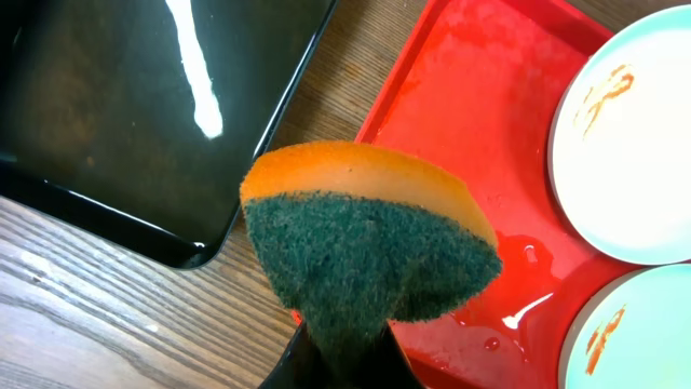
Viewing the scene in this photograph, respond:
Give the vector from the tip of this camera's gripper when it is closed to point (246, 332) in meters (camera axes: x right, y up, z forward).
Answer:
(-0.074, -0.069, 0.167)

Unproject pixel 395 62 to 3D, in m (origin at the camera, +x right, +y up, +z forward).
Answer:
(0.034, 0.092, 0.242)

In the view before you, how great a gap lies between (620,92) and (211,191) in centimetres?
30.9

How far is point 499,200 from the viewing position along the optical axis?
271 mm

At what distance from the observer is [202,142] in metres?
0.244

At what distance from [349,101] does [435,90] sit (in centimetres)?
6.5

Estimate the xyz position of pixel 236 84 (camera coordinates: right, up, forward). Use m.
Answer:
(-0.076, 0.077, 0.243)

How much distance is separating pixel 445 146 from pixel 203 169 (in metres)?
0.177

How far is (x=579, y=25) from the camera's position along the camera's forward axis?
0.257m

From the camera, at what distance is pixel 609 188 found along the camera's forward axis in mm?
275

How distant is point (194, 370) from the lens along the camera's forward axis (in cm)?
26.1

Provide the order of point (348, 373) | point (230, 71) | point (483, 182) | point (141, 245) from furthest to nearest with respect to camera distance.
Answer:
point (483, 182)
point (230, 71)
point (141, 245)
point (348, 373)

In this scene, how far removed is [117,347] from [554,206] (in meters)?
0.349

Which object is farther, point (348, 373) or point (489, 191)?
point (489, 191)

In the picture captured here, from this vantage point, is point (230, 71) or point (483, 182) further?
point (483, 182)

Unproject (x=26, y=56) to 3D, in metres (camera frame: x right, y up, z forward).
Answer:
(-0.211, 0.091, 0.229)

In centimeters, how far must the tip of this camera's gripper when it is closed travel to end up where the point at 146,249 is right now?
17.7

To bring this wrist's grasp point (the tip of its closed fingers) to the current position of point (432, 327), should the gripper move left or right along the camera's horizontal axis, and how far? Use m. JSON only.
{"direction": "right", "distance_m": 0.069}

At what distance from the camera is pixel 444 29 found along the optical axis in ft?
0.842

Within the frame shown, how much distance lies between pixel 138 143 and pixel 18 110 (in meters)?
0.078

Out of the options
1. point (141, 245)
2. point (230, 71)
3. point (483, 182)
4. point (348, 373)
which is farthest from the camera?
point (483, 182)

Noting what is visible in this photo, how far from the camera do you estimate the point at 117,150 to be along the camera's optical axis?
23.9cm

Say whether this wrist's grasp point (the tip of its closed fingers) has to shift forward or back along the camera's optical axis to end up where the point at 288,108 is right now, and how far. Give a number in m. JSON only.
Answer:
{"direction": "forward", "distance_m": 0.154}

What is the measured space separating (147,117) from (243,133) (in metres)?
0.066

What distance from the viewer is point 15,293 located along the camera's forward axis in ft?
0.803

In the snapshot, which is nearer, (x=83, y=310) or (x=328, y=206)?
(x=328, y=206)

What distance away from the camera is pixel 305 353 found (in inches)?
2.57
